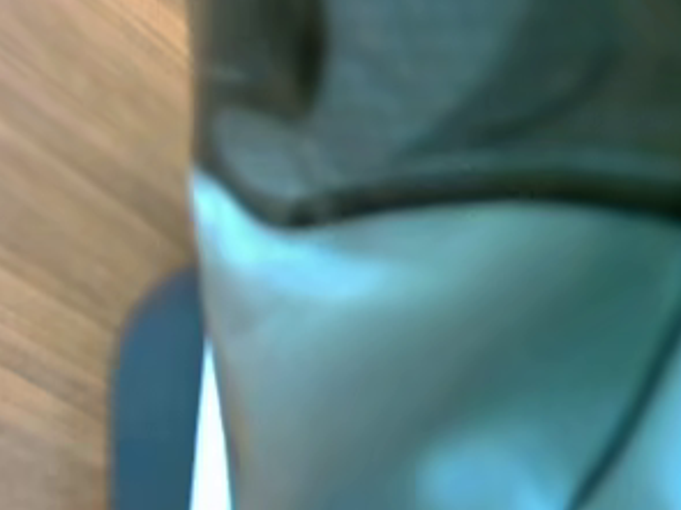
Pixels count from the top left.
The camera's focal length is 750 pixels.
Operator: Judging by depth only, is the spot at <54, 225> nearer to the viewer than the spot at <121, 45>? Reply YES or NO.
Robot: YES
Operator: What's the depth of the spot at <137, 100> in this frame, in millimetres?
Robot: 293 mm
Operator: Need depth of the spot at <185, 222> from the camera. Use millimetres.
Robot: 288 mm
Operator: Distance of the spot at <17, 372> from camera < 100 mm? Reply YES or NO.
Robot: NO
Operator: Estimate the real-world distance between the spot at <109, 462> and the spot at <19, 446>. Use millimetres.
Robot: 27 mm
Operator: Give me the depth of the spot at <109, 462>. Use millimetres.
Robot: 242 mm
